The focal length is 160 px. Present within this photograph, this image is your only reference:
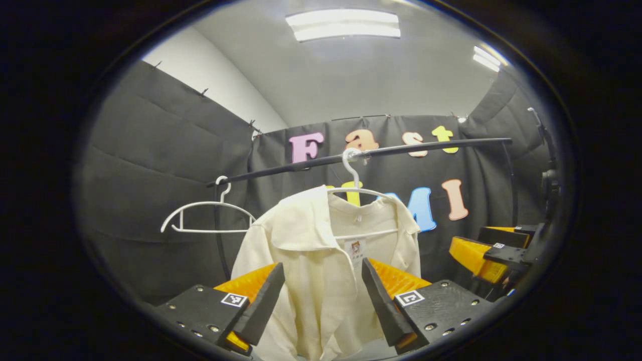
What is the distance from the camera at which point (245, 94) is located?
1857 millimetres

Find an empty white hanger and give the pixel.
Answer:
(205, 217)

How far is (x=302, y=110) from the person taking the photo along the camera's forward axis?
2834mm

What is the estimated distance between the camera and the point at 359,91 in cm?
225.8

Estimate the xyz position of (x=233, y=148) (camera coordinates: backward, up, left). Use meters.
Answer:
(-1.176, 0.321, 0.721)

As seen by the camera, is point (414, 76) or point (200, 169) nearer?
point (200, 169)

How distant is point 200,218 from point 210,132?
2.362 feet

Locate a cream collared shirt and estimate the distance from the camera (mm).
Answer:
(321,250), 232 mm

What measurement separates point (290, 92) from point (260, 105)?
23.53 inches

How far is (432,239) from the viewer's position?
2.521 ft

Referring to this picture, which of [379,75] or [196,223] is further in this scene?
[379,75]

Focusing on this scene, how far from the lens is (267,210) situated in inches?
43.04

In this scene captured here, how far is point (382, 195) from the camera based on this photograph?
362mm

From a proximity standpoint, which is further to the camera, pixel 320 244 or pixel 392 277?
pixel 320 244

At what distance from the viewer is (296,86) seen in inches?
88.34

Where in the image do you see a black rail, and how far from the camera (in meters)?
[427, 147], 0.319 meters

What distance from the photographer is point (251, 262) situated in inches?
7.90

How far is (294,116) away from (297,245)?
3.258m

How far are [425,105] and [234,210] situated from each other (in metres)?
3.359

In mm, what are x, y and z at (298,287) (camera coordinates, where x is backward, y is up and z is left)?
(-211, -198, 36)
